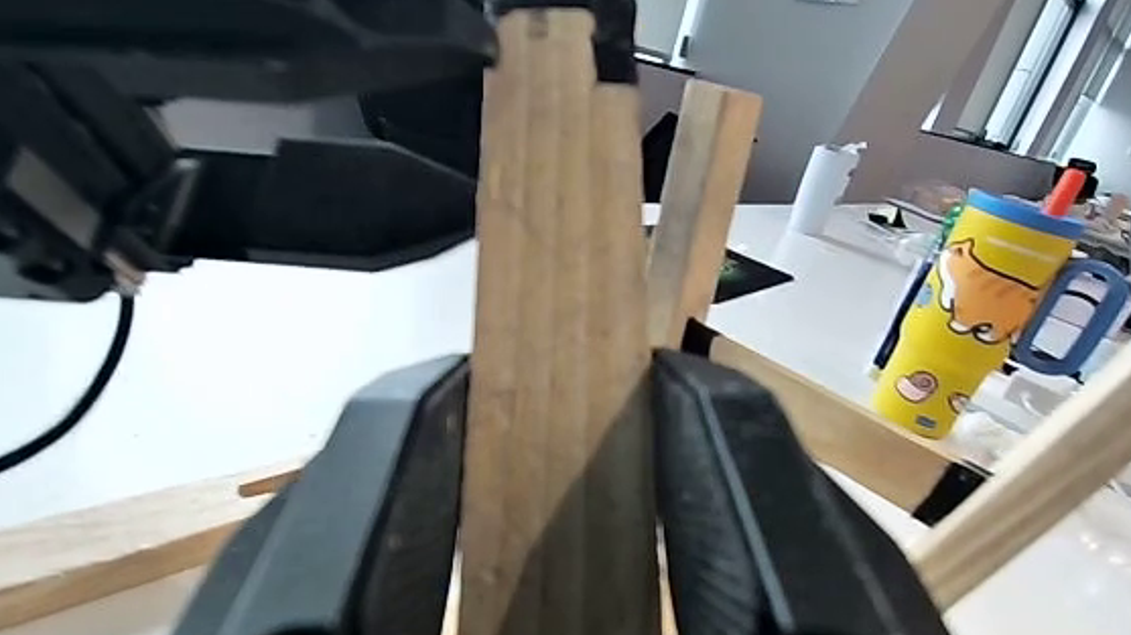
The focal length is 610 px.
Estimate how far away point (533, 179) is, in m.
0.11
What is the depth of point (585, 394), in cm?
9.4
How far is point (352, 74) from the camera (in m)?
0.09
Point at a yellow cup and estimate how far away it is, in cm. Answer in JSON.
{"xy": [1004, 268], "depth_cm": 49.5}
